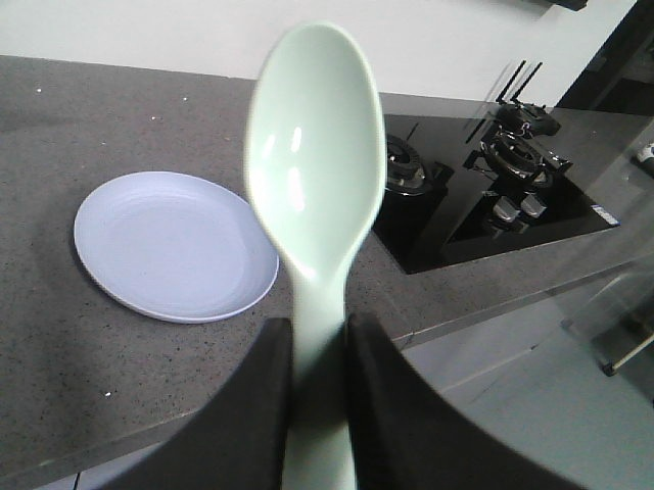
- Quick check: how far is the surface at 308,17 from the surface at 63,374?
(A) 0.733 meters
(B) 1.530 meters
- A
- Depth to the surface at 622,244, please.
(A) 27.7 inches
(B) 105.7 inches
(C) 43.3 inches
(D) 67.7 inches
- C
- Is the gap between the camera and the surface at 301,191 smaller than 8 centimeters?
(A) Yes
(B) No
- B
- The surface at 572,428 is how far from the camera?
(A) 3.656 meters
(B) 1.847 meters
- B
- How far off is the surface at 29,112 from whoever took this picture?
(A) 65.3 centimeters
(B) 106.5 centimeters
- A
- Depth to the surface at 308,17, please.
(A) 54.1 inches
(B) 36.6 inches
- B
